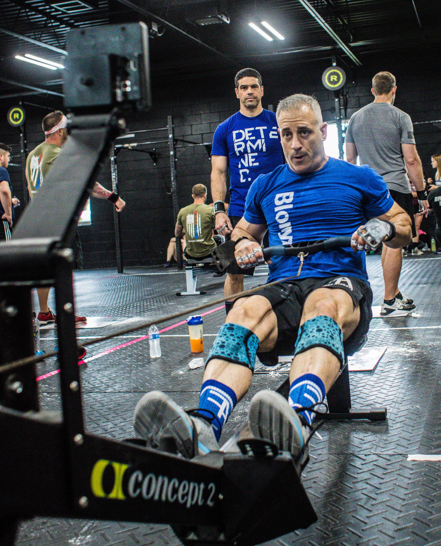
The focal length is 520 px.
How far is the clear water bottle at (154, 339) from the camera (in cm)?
293.2
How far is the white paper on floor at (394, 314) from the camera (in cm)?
354.3
